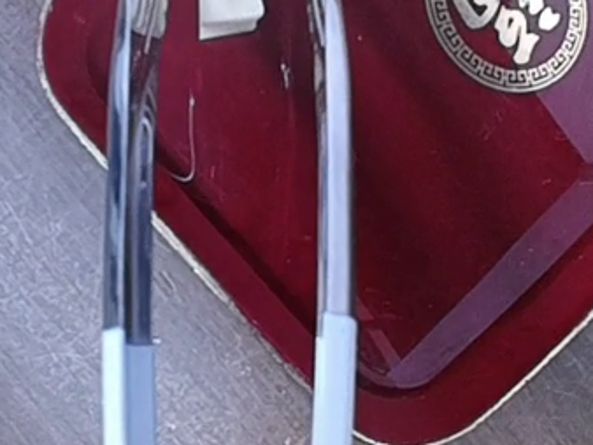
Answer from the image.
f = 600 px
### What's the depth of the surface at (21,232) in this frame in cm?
16.2

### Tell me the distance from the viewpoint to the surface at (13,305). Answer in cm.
16.4

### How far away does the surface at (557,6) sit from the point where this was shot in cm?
16.6

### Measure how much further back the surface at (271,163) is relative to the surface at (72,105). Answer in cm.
2.2

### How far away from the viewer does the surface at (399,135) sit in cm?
16.7

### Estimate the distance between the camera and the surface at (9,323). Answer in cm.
16.5

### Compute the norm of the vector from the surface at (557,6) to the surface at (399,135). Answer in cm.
6.8

